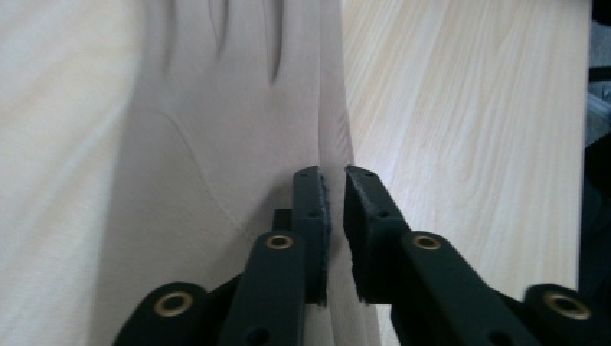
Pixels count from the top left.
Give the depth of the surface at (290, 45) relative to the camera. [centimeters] 16.3 centimeters.
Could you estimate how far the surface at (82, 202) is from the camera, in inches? 4.7 inches.
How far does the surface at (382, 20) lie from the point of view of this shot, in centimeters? 18.5 centimeters.
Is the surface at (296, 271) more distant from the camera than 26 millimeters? Yes.
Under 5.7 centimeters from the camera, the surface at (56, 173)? No.
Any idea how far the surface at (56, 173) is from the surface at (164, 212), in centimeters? 4.3 centimeters.
